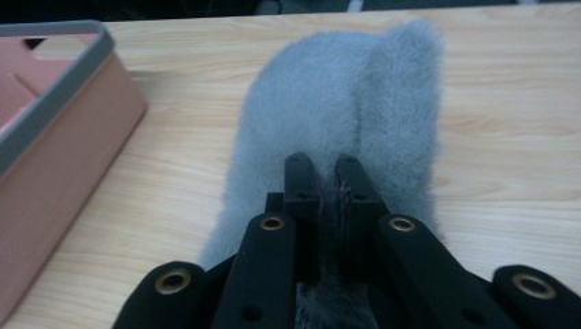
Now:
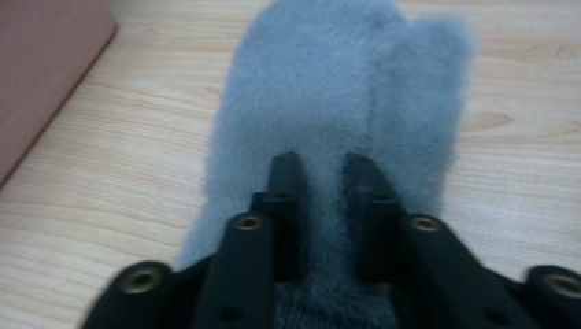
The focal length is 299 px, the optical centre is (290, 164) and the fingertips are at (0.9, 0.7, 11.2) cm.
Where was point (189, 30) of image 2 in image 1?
[203, 109]
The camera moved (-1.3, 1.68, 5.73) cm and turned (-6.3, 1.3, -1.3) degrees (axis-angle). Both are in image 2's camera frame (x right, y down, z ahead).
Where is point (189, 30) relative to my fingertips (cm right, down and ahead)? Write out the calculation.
Match in image 1: (203, 109)
Lens distortion: small
Without the rotation = (203, 109) rotated by (6.3, -1.3, 1.3) degrees = (195, 72)
Parallax in y = 72 - 30 = 42 px
Pixels from centre = 72 - 164 = -92 px
Depth = (focal length * move down - pixels from centre * move ahead) / parallax = (299 * 1.68 - (-92) * 5.73) / 42 = (502.32 - (-527.16)) / 42 = 1029.48 / 42 = 24.5 cm
Right of the camera = (x - centre x) * depth / focal length = (189 - 290) * 24.5 / 299 = -8.3 cm
Down from the camera = (y - centre y) * depth / focal length = (30 - 164) * 24.5 / 299 = -11.0 cm
Offset = (right, down, depth) - fingertips = (-8.3, -11.0, 24.5) - (0.9, 0.7, 11.2) = (-9.2, -11.7, 13.3) cm
Would the fingertips close on that exact spot? no
